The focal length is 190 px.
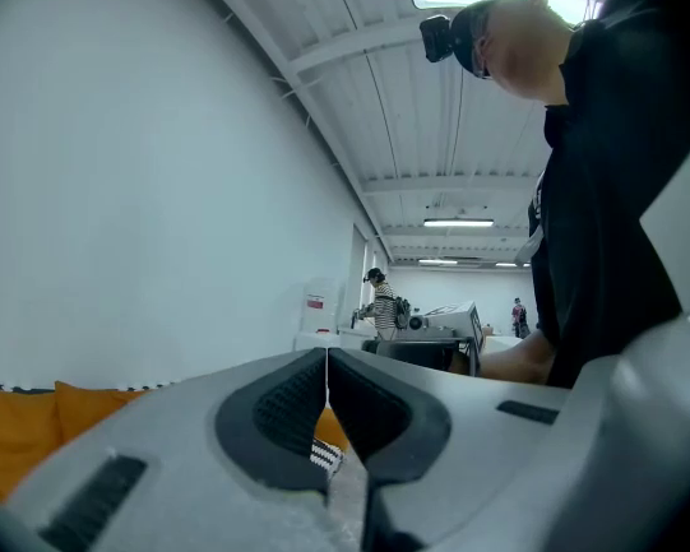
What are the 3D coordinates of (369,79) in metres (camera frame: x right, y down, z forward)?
(0.231, -1.440, 1.020)

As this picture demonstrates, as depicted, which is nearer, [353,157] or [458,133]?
[458,133]

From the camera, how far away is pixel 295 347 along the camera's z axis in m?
1.408

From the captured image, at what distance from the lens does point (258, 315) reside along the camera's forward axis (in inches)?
42.87

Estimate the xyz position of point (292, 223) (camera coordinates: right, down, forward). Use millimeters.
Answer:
(-386, -388, 1359)

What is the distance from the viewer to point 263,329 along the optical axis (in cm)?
113.1

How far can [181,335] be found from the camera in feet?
2.092

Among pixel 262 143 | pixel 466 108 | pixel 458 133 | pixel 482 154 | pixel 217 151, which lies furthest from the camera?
pixel 482 154

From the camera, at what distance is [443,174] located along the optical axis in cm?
206.9

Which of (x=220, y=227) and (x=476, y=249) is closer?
(x=220, y=227)

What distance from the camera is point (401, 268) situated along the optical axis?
470.4 centimetres

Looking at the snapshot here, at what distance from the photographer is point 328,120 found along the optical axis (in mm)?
1381

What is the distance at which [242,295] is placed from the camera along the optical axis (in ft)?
3.172

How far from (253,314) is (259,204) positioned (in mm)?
658

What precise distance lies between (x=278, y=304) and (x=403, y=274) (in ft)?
12.738

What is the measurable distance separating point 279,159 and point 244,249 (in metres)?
0.696

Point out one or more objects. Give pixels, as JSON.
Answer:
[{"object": "black shirt", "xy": [611, 186]}]

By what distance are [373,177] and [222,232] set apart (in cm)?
210.2
